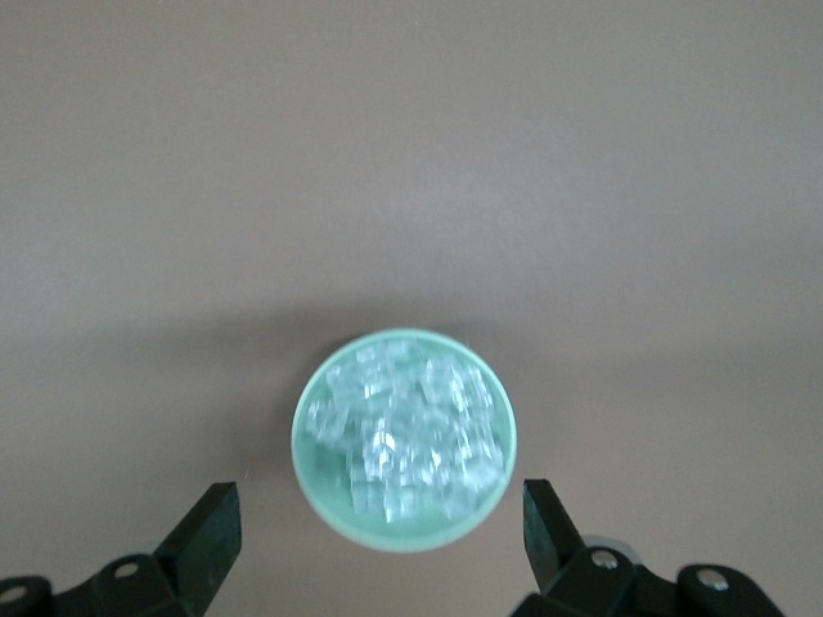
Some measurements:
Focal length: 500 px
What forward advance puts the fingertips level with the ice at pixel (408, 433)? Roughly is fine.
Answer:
About 15 cm along the axis.
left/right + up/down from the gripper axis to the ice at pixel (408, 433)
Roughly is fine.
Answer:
It's 1 cm right and 4 cm down in the gripper's frame.
